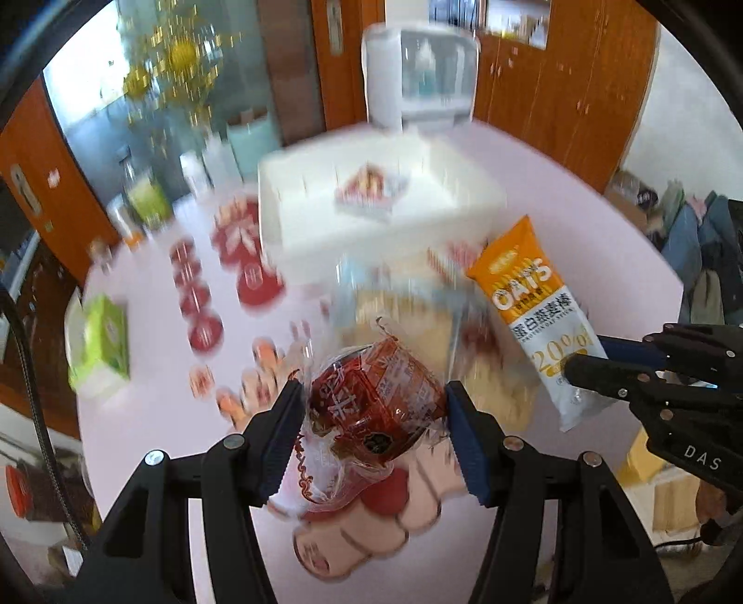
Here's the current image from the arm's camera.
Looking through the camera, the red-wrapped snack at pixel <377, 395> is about 10 centimeters away.
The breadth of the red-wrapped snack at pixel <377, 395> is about 5 centimeters.
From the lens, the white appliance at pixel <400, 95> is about 48 centimeters away.
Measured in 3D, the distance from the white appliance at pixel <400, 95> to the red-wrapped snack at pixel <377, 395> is 63 centimeters.
